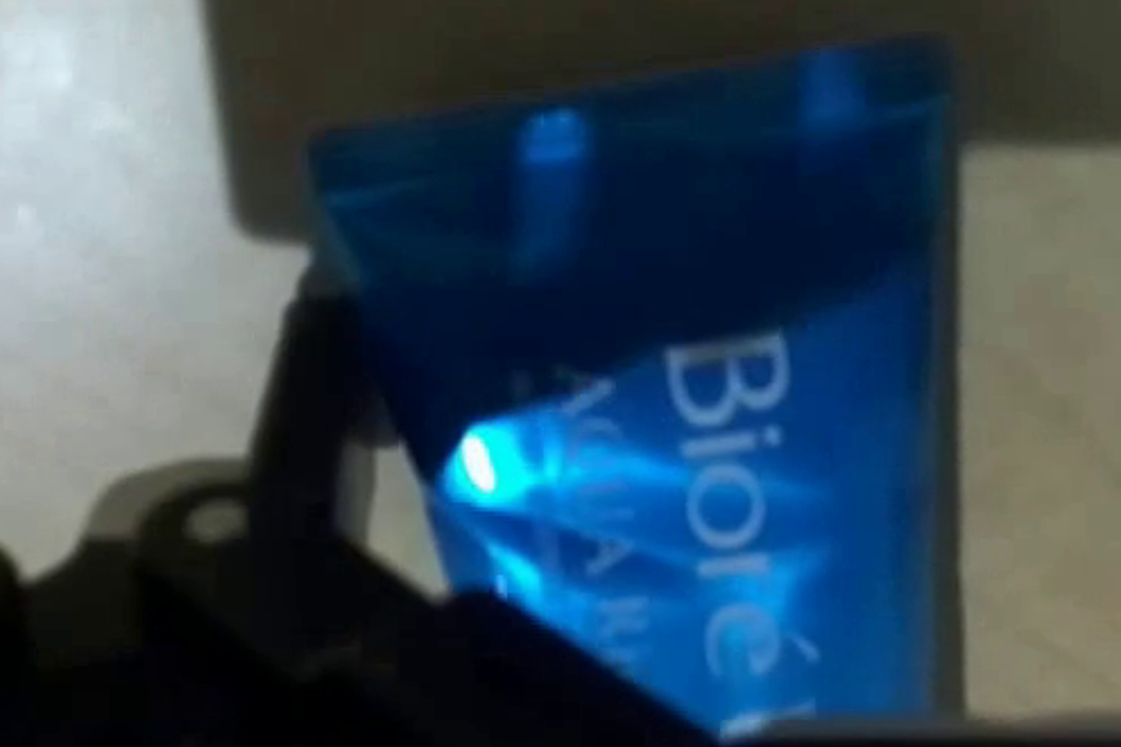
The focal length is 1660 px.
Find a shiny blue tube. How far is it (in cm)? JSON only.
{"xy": [644, 259], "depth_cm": 13.4}
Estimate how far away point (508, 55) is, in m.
0.145
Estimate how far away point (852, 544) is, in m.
0.145
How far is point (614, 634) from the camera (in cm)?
14.7
